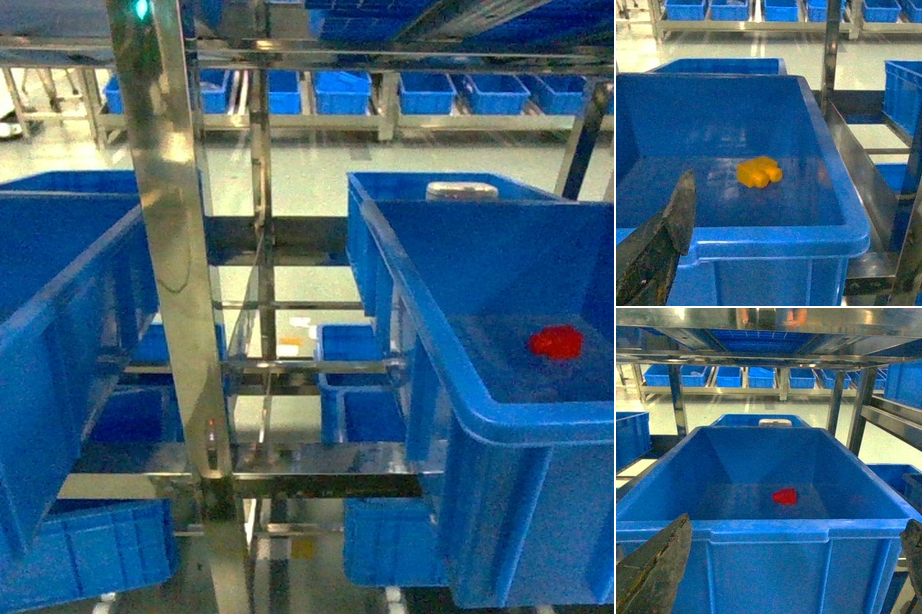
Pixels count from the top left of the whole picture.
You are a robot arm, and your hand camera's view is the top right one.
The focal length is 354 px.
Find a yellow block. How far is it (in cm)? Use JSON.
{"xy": [760, 172], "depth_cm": 60.7}
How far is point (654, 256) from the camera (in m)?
0.08
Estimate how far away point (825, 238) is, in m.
0.23
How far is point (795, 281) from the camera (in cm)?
25.3
